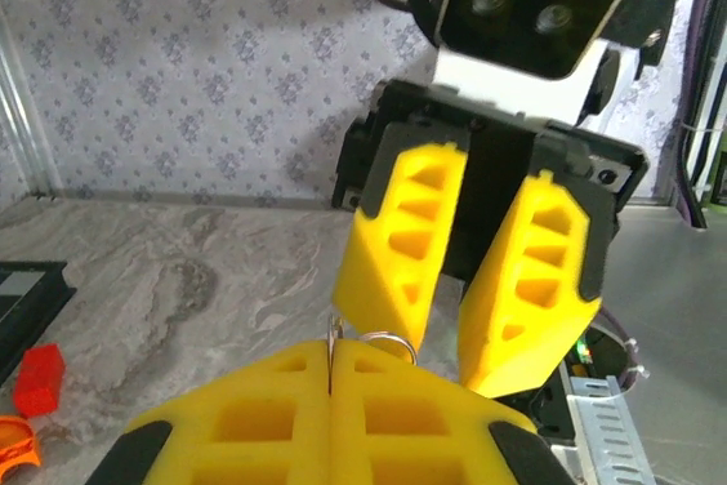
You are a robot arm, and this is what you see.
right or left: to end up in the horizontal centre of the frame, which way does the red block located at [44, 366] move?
Right
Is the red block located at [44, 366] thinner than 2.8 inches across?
Yes
